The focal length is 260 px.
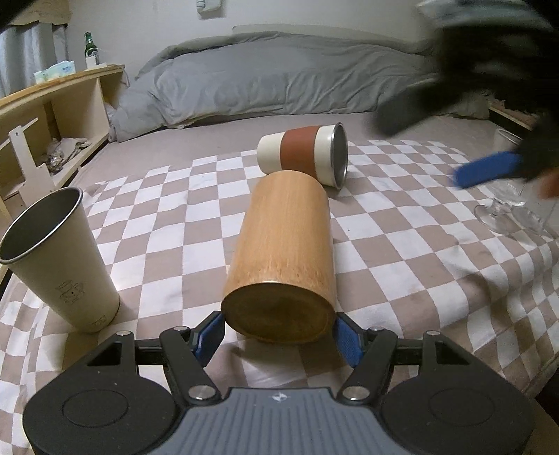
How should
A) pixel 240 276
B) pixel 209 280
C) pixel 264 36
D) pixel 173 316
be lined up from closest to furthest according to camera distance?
pixel 240 276, pixel 173 316, pixel 209 280, pixel 264 36

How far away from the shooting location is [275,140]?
0.302 m

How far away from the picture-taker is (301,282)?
127mm

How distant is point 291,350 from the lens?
6.81 inches

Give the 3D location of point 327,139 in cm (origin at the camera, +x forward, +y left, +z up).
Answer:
(26.6, -5.3, 12.8)

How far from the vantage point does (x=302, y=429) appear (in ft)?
0.159

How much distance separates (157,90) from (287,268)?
953 mm

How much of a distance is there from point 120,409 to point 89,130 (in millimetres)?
1161

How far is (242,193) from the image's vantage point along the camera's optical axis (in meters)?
0.316

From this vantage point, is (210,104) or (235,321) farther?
(210,104)

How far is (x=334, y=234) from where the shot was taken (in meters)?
0.256

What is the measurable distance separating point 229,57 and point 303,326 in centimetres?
109.8

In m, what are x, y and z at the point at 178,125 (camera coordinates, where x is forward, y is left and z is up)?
(0.803, 0.364, 0.468)

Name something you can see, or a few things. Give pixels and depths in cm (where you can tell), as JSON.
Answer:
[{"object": "wooden cup", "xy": [283, 259], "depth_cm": 13.6}, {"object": "checked cloth", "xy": [402, 252], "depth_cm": 23.4}, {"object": "brown-banded cup", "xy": [304, 159], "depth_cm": 28.5}, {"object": "stemmed glass", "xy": [503, 210]}, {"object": "metal tumbler", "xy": [59, 259], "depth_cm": 12.2}]

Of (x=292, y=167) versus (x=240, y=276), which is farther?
(x=292, y=167)

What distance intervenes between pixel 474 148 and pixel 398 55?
74.7cm

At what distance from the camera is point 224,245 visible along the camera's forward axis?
0.818ft

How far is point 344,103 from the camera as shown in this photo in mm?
899
